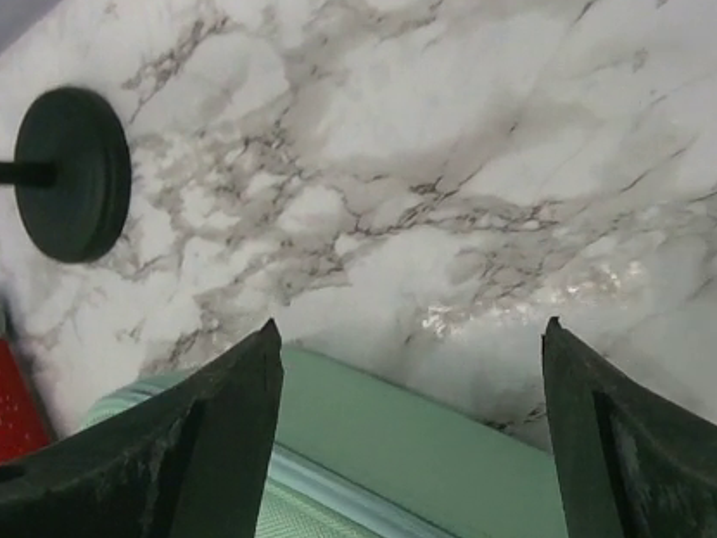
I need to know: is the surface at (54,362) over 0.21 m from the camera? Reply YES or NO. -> YES
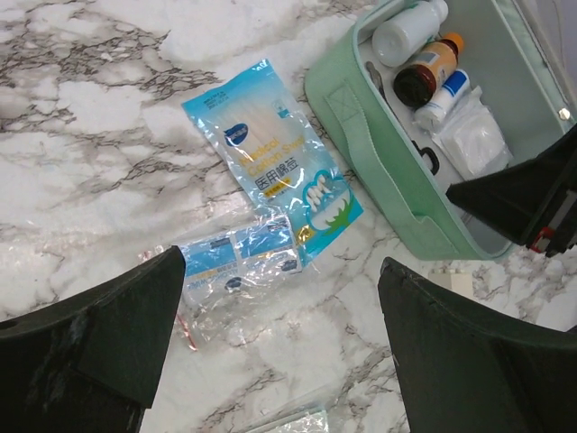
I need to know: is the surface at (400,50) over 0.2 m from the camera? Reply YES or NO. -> YES
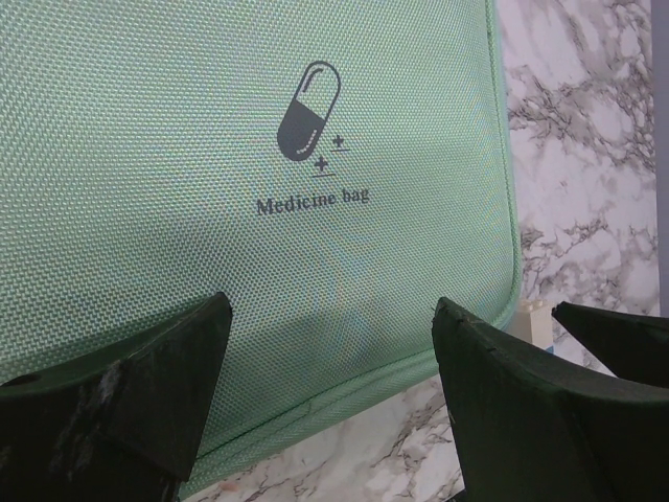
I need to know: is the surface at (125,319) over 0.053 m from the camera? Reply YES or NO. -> YES
